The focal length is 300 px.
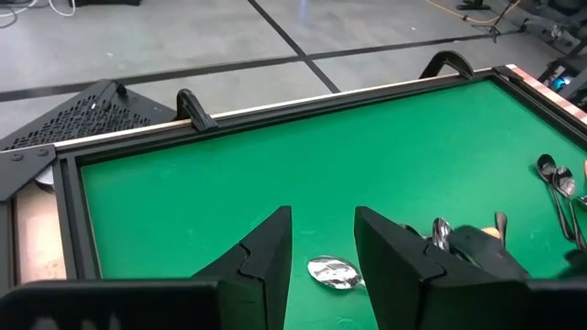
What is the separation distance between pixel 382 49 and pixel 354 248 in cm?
253.4

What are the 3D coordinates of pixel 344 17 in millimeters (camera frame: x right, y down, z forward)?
(448, -1406, 2769)

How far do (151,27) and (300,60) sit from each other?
102.7 centimetres

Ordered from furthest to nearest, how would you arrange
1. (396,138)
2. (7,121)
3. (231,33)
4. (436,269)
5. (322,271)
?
1. (231,33)
2. (7,121)
3. (396,138)
4. (322,271)
5. (436,269)

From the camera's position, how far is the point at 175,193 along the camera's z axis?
328 mm

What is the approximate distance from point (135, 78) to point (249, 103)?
0.64 meters

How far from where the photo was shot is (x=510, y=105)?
0.64 metres

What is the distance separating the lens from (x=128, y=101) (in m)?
0.76

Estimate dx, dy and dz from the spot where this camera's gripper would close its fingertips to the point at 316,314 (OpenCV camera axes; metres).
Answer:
(0.009, 0.120, 0.169)

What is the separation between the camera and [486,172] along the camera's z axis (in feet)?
1.57

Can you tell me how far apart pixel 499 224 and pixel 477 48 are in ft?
10.87

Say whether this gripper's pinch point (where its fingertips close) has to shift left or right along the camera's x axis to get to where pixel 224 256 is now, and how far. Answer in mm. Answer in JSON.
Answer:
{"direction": "left", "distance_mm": 27}

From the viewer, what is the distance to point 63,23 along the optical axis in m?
1.82

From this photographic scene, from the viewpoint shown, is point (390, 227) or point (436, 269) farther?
point (390, 227)

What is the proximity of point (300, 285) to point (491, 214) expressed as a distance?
30.5cm

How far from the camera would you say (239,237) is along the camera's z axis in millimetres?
312

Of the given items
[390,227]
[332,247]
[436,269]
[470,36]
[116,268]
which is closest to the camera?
[436,269]

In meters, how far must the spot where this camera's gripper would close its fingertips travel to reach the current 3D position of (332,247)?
0.23

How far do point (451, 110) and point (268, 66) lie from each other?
5.232 feet

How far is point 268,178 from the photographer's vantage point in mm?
371

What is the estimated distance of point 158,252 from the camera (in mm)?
283

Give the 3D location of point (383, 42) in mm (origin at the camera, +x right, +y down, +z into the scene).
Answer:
(771, -1108, 2616)

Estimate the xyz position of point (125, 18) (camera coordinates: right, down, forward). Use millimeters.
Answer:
(-1160, -1009, 1989)

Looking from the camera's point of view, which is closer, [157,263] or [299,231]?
[157,263]

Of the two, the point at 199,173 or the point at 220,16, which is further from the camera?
the point at 220,16

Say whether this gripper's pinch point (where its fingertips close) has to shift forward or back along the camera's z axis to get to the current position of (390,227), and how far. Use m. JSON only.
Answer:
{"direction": "back", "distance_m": 0.025}

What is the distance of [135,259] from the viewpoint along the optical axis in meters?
0.27
